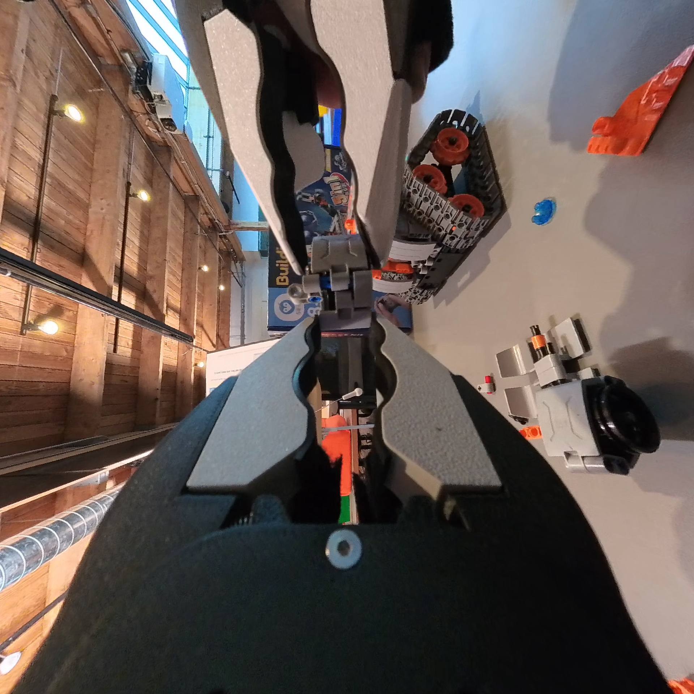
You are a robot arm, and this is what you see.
camera depth of the point at (547,255) ... 0.199 m
the point at (103,62) → the point at (412,129) length ... 5.479 m
camera range to the point at (17,651) ... 2.329 m
distant one of the point at (56,471), the point at (613,493) ... the point at (56,471)
depth reading for the point at (103,62) ... 3.617 m
depth to the point at (552,138) ... 0.193 m
the point at (412,129) z-depth ... 0.450 m
